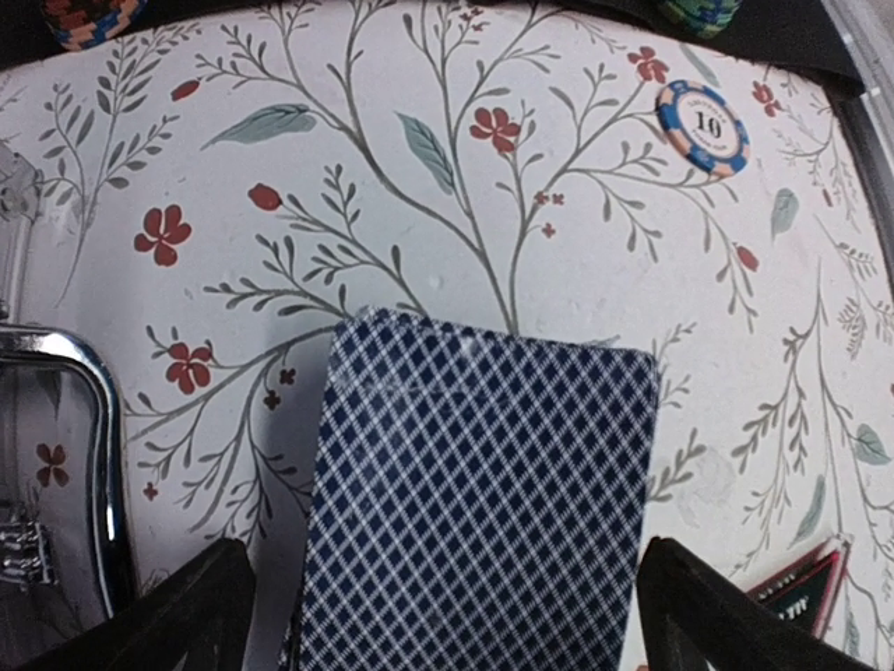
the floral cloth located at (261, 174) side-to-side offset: Left 5 centimeters
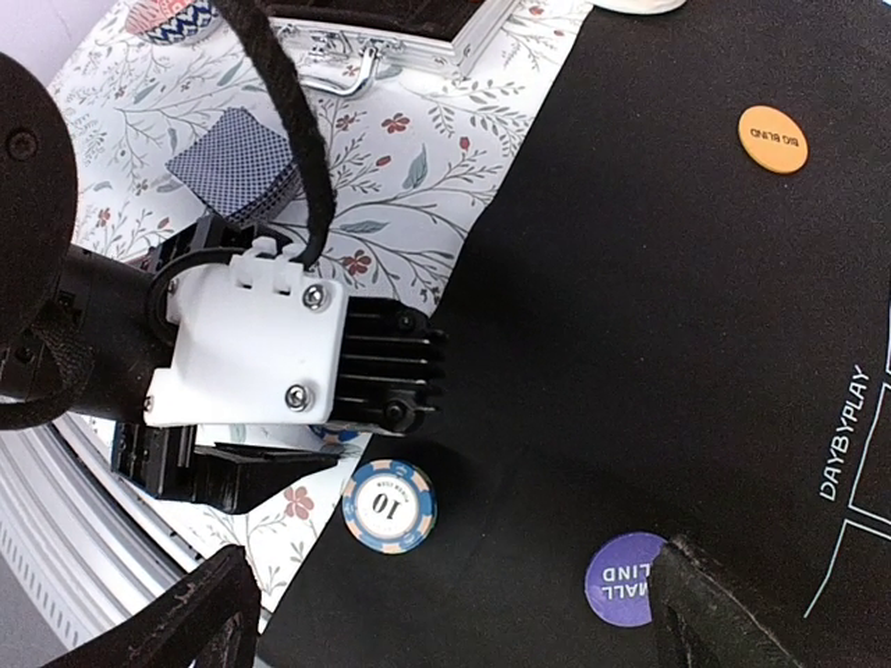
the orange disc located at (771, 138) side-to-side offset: Right 20 centimeters
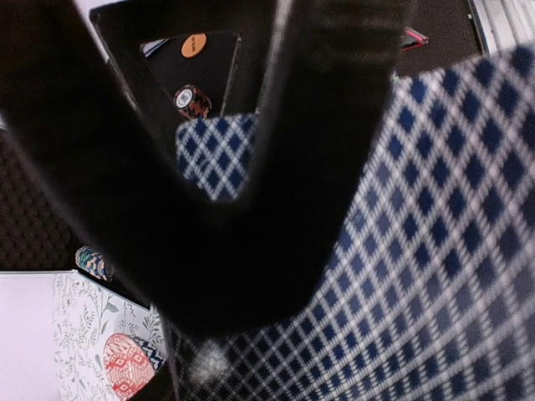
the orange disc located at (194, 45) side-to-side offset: Left 11 centimeters
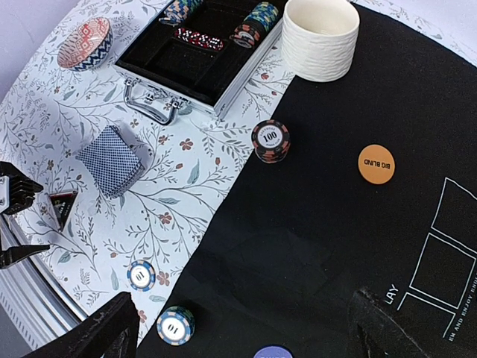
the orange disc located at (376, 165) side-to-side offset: Right 16 centimeters
